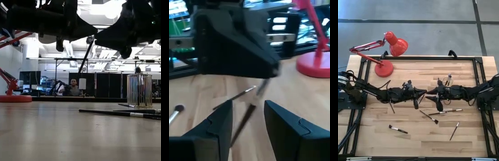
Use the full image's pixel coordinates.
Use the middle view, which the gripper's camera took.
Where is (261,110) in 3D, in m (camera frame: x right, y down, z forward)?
(0.028, 0.073, 0.354)

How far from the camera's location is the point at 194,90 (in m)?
0.467

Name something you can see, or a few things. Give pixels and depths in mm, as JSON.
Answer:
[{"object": "thin dark makeup brush", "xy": [239, 95], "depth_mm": 413}]

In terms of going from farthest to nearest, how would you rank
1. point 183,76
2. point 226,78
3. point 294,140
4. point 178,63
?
point 178,63, point 183,76, point 226,78, point 294,140

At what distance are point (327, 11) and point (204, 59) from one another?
3146 mm

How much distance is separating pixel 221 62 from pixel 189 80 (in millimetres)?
447

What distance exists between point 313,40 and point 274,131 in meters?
0.665

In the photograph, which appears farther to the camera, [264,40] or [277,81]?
[277,81]

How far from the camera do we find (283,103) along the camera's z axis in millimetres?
366

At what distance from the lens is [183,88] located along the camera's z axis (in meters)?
0.480

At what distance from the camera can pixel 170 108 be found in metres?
0.398

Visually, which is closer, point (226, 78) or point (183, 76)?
point (226, 78)

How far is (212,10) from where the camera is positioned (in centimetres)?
12.2

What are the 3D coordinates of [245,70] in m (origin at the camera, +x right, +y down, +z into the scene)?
(-0.003, -0.007, 0.108)

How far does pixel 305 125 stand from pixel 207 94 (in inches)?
15.68

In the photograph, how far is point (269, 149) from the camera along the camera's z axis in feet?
0.867

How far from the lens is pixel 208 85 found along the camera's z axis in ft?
1.573

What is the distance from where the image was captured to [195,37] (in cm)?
12.2
